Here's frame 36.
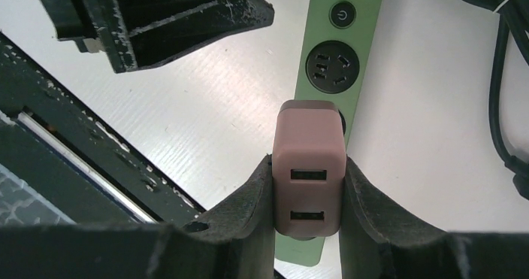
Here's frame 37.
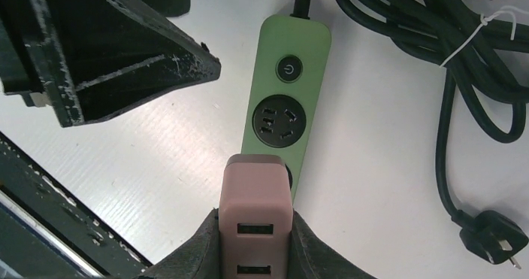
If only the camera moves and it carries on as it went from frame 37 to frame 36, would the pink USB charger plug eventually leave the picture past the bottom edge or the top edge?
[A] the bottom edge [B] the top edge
B

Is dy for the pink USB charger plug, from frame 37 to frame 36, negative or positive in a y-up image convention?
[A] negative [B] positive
B

